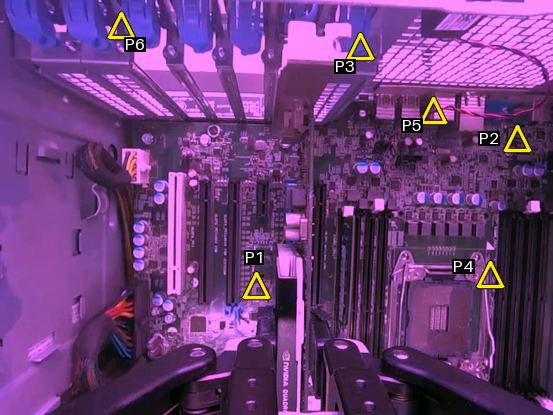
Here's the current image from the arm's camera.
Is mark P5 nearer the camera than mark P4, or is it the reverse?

mark P5

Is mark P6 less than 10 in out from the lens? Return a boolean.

true

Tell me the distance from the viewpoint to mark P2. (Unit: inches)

around 10.1 in

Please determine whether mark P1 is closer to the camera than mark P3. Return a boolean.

false

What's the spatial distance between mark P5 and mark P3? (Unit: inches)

around 4.7 in

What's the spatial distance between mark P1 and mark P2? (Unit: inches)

around 8.9 in

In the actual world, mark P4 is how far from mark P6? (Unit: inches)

around 11.3 in

